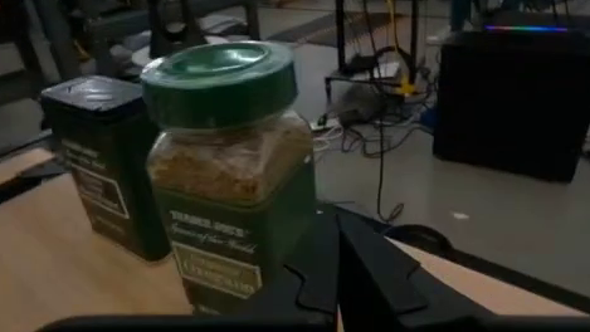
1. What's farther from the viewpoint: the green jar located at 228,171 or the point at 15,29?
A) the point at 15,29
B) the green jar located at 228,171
A)
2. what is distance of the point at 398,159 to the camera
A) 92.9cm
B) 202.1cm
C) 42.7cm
B)
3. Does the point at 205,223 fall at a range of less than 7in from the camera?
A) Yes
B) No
A)
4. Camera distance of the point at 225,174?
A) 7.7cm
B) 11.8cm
B)
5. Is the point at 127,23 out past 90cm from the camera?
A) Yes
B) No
A)
